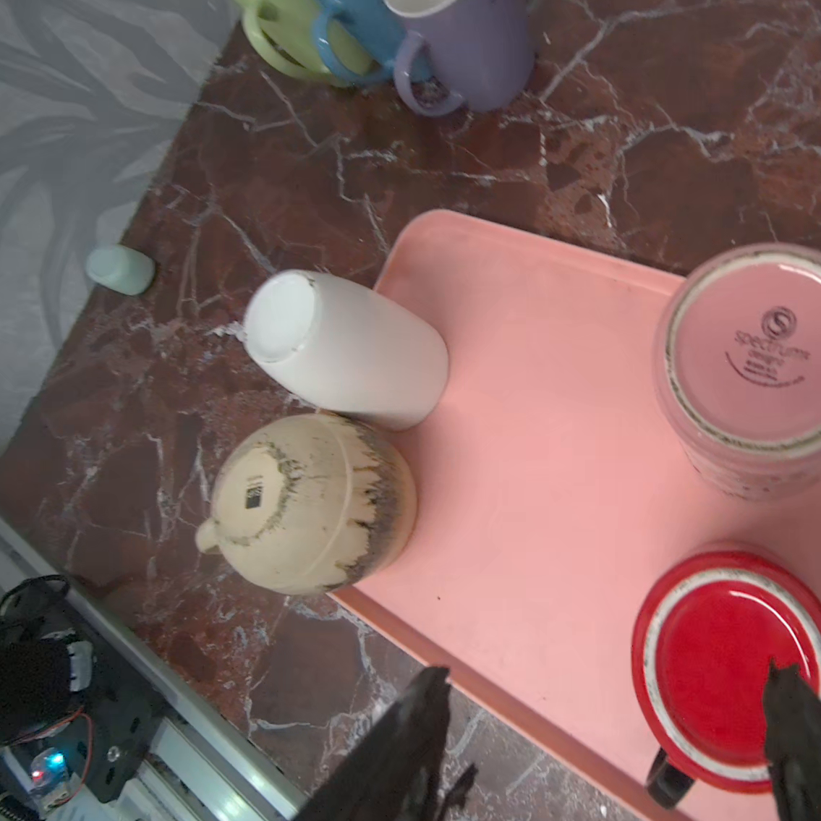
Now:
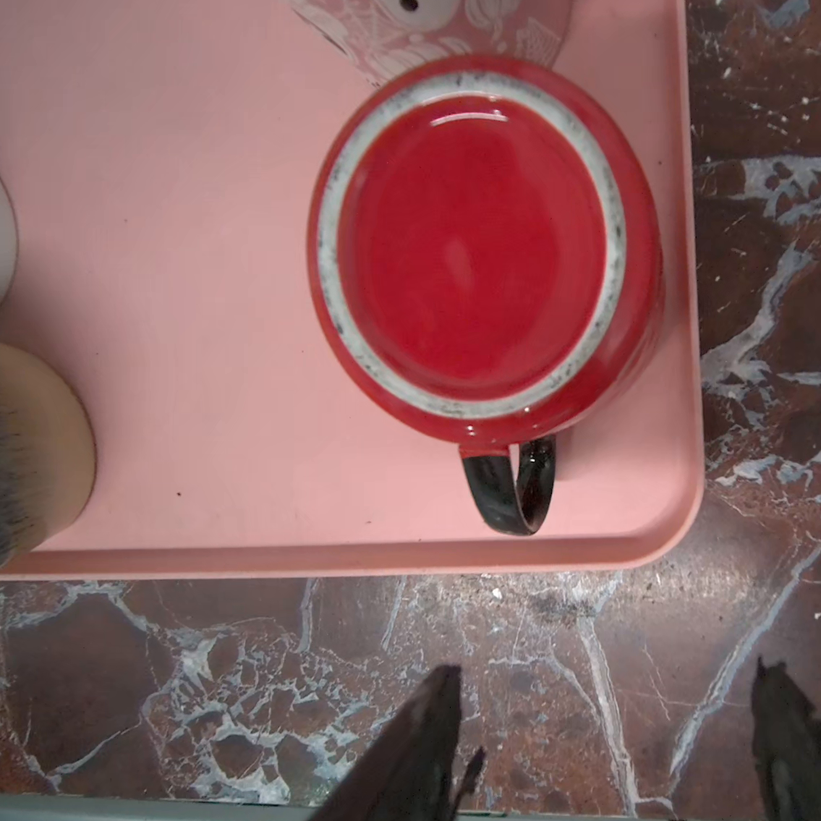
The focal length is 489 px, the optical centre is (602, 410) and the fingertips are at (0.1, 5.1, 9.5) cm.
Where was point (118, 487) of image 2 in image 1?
[407, 569]
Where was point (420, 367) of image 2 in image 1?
[675, 709]
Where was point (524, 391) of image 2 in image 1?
[734, 768]
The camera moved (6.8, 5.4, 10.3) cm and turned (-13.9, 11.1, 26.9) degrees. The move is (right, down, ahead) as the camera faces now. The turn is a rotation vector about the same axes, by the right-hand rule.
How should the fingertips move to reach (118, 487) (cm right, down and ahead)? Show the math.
In image 1: (407, 569)
Lens distortion: small
Without the rotation = (407, 569) rotated by (13.9, -11.1, -26.9) degrees = (380, 549)
Shift in x = 380 − 118 = 262 px
Pixels from centre = 380 − 602 = -222 px
Depth = (focal length × move right − pixels from centre × move ahead) / shift = (489 × 6.8 − (-222) × 10.3) / 262 = (3325.2 − (-2286.6)) / 262 = 5611.8 / 262 = 21.4 cm
Right of the camera ≈ -21.3 cm
Down from the camera ≈ 3.1 cm
Offset = (right, down, depth) − fingertips = (-21.3, 3.1, 21.4) − (0.1, 5.1, 9.5) = (-21.4, -2.0, 11.9) cm
If I closed now, would that point be between the fingertips? no
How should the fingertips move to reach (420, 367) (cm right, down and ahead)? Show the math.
In image 1: (675, 709)
Lens distortion: small
Without the rotation = (675, 709) rotated by (13.9, -11.1, -26.9) degrees = (666, 527)
Shift in x = 666 − 420 = 246 px
Pixels from centre = 666 − 602 = 64 px
Depth = (focal length × move right − pixels from centre × move ahead) / shift = (489 × 6.8 − 64 × 10.3) / 246 = (3325.2 − 659.2) / 246 = 2666 / 246 = 10.8 cm
Right of the camera = (x − centre x) × depth / focal length = (420 − 602) × 10.8 / 489 = -4.0 cm
Down from the camera = (y − centre y) × depth / focal length = (367 − 410) × 10.8 / 489 = -0.9 cm
Offset = (right, down, depth) − fingertips = (-4.0, -0.9, 10.8) − (0.1, 5.1, 9.5) = (-4.1, -6.0, 1.3) cm
If I closed now, would that point be between the fingertips? no
